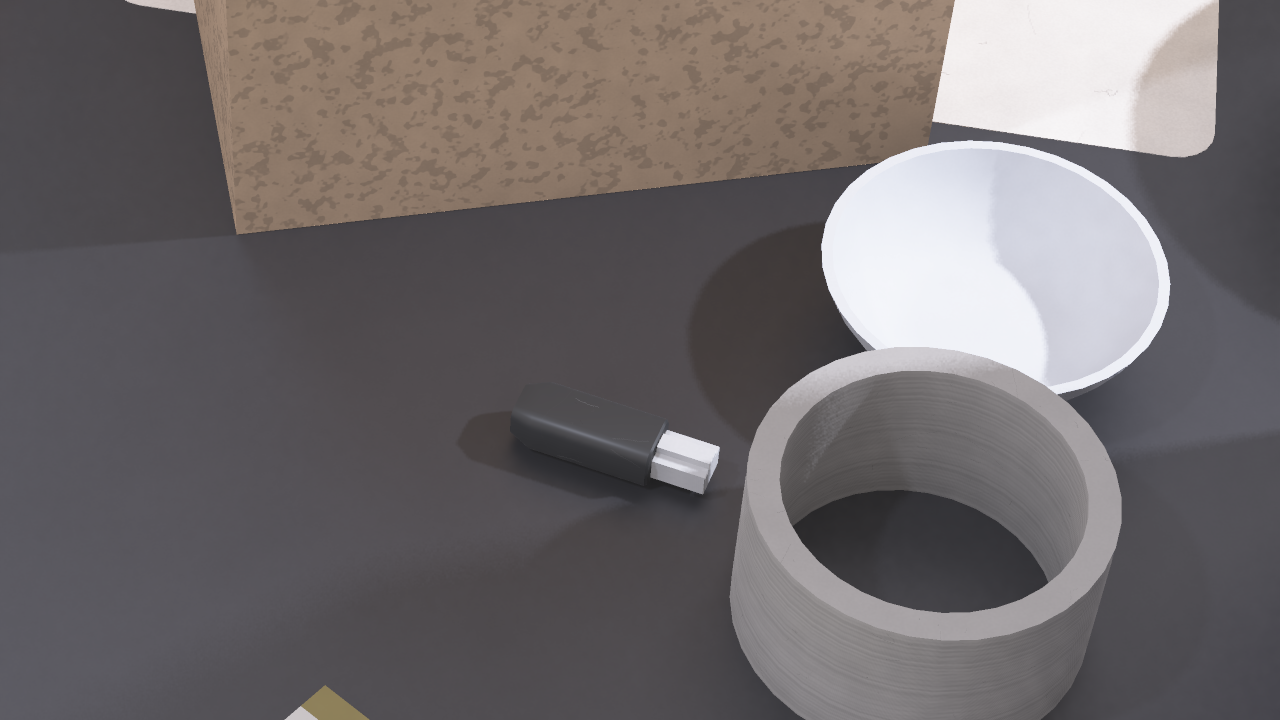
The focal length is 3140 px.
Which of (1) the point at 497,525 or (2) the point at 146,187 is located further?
(2) the point at 146,187

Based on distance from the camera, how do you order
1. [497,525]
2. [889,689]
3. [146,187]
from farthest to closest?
1. [146,187]
2. [497,525]
3. [889,689]

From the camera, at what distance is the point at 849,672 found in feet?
2.478

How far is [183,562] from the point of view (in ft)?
2.618

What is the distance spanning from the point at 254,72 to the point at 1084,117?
9.94 inches

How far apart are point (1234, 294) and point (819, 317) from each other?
11.9cm

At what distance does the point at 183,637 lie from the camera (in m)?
0.783

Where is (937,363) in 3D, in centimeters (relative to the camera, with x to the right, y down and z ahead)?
(7.5, 0.1, 79.5)

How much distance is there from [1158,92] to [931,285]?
0.113 metres

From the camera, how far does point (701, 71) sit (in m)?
0.865

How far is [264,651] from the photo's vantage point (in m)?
0.781

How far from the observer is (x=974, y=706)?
76.0 centimetres

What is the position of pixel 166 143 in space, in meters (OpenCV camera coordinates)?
(-0.135, -0.062, 0.896)

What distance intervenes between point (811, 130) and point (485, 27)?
10.9 cm

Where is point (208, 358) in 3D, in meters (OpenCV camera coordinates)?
(-0.116, 0.000, 0.843)

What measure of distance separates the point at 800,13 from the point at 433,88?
10.2 centimetres

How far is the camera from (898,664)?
746 millimetres

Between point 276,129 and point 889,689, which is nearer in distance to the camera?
point 889,689

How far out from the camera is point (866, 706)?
76.2 centimetres

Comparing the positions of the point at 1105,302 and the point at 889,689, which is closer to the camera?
the point at 889,689

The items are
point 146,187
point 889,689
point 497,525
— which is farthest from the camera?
point 146,187

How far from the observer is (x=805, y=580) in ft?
2.448

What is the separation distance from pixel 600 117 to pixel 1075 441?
0.567 feet
